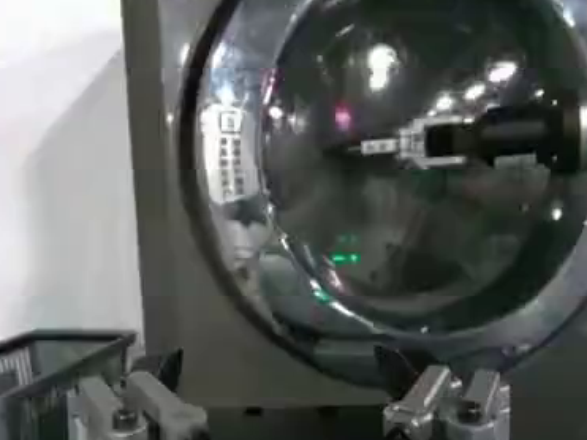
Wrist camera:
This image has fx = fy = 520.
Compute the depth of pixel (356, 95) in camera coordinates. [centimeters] 60.1 centimeters
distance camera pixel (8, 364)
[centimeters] 111.3 centimeters
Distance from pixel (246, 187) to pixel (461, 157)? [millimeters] 224 millimeters
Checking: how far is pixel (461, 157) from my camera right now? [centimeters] 44.9 centimeters
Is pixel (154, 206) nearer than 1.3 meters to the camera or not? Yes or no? Yes
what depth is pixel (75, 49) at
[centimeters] 133.4 centimeters
